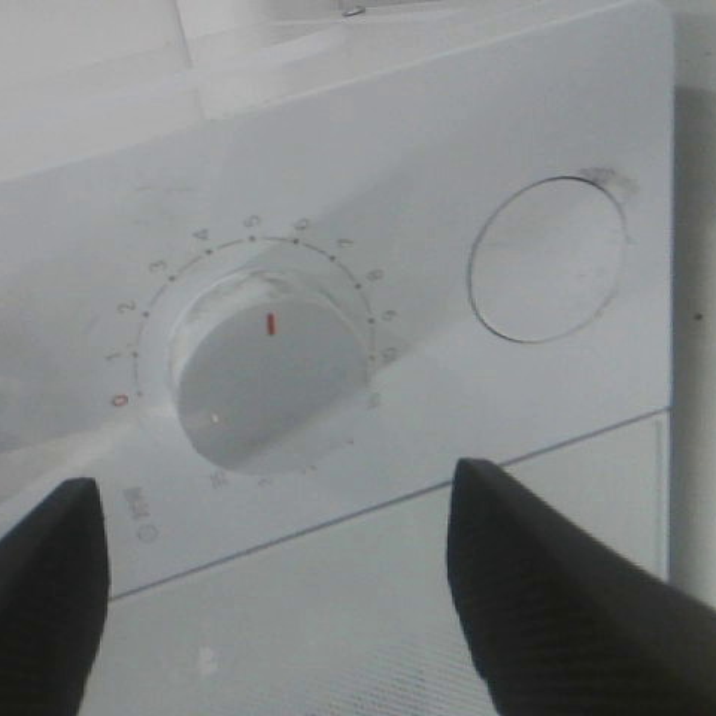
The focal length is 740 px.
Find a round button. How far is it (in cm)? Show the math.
Pixel: (548, 254)
Opposite edges: (530, 342), (562, 178)
Size in the image = sqrt((562 - 530)^2 + (342 - 178)^2) = 167 px
Physical size: about 3.4 cm
Distance = focal length * physical size / size in the image = 740 * 3.4 / 167 = 15.1 cm
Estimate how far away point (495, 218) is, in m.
0.147
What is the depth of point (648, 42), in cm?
14.2
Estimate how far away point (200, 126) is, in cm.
13.1
